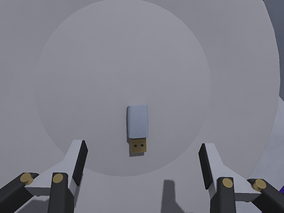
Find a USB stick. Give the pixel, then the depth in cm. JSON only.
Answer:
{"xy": [138, 127], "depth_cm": 14.9}

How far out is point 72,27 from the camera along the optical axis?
14.0 centimetres

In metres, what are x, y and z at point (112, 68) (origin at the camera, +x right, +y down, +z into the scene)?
(-0.023, -0.029, 0.149)

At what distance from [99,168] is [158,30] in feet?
0.383

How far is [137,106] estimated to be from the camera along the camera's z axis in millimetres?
148

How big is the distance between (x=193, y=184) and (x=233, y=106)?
0.074 m

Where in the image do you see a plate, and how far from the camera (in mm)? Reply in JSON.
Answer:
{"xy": [122, 65], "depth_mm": 150}

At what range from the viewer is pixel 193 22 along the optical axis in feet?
0.511

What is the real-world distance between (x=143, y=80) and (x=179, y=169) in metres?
0.080

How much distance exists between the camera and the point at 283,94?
188 millimetres

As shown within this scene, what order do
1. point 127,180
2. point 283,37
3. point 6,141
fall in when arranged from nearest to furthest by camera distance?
point 6,141 < point 127,180 < point 283,37

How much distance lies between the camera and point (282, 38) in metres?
0.181

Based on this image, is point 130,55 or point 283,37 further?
point 283,37

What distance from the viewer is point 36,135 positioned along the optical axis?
14.1 cm

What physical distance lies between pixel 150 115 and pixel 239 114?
0.247 ft

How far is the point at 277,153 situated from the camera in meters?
0.194

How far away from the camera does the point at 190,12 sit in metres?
0.153

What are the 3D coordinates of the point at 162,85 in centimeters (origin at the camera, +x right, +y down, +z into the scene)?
(1.6, -1.7, 15.8)

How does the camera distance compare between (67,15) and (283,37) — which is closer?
(67,15)
